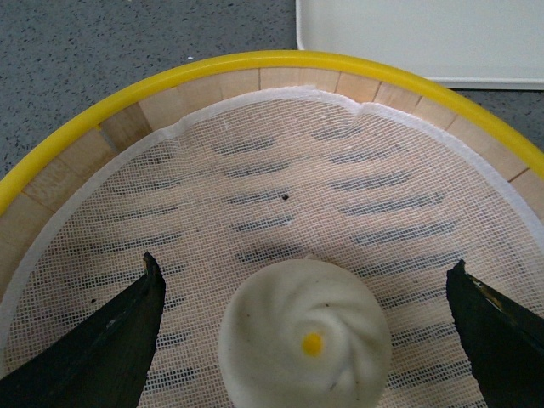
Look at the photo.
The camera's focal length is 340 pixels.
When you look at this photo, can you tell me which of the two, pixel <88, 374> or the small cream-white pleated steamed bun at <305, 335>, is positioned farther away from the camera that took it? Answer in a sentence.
Of pixel <88, 374> and the small cream-white pleated steamed bun at <305, 335>, the camera is farther from the small cream-white pleated steamed bun at <305, 335>.
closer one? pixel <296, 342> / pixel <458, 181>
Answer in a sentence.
Between pixel <296, 342> and pixel <458, 181>, the one that comes first in depth is pixel <296, 342>.
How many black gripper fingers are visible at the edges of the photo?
Two gripper fingers
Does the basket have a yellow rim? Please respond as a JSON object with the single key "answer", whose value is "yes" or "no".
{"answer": "yes"}
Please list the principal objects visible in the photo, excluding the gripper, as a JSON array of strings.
["bun", "round steamer basket", "mesh liner", "white tray", "grey speckled surface"]
